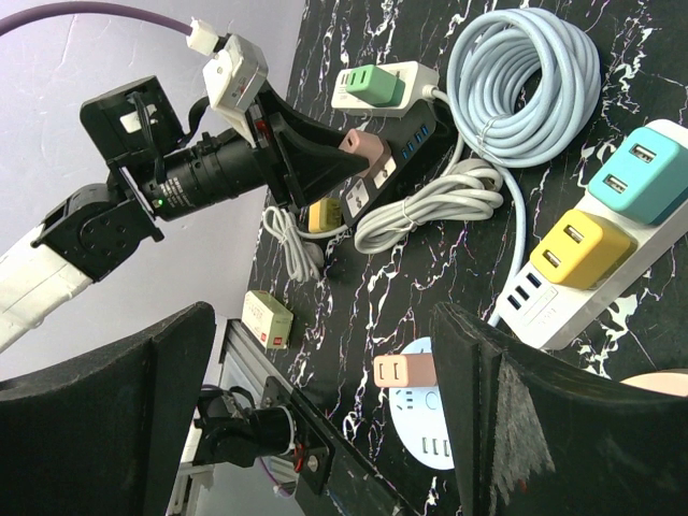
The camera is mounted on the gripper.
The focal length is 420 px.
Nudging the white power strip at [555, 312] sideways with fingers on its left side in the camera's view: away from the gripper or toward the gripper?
Away from the gripper
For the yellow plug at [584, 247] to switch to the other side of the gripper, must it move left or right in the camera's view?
Left
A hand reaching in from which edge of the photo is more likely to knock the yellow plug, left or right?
Right
